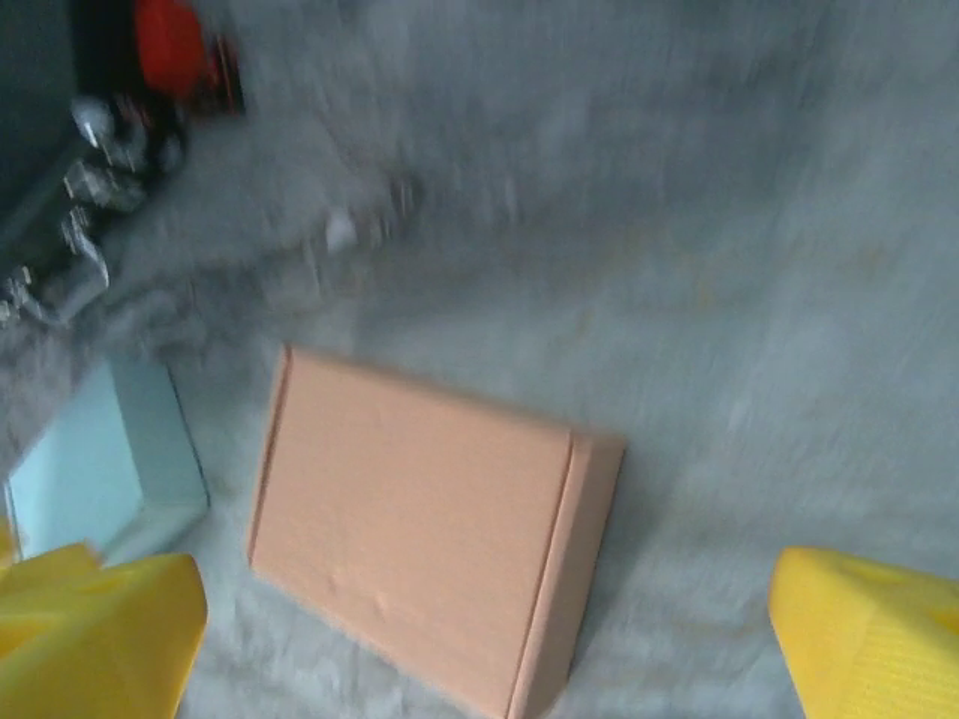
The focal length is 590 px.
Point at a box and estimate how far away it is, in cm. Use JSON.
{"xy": [430, 517], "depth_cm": 21.7}
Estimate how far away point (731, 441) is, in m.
0.204
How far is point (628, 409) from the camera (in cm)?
22.4
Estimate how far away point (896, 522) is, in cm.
17.7
